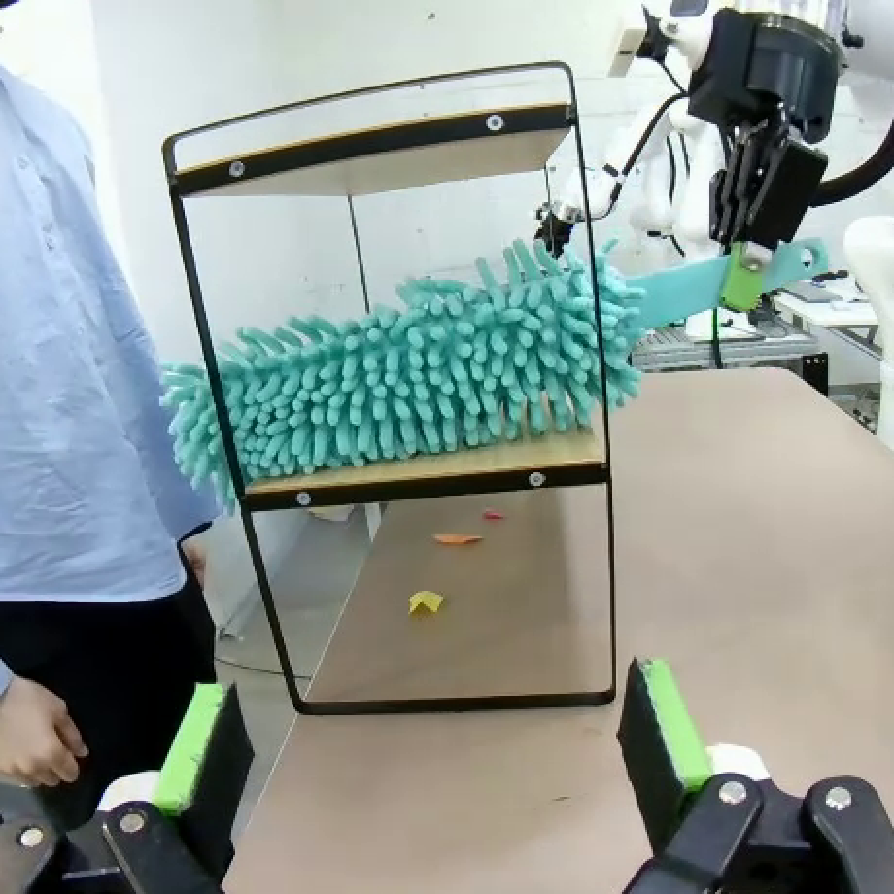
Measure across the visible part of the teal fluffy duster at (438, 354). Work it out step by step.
Actual span: about 22.4 cm
Endpoints: (225, 392), (639, 320)
Apparent span = sqrt((639 - 225)^2 + (392 - 320)^2) = 420 px
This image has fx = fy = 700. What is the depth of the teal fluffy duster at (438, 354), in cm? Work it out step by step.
Depth = focal length * actual span / apparent span = 700 * 22.4 / 420 = 37.3 cm
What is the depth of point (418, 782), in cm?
37.5
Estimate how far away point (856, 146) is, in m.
2.85
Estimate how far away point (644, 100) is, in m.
2.92
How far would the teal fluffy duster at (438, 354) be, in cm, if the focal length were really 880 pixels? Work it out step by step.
Depth = focal length * actual span / apparent span = 880 * 22.4 / 420 = 46.9 cm
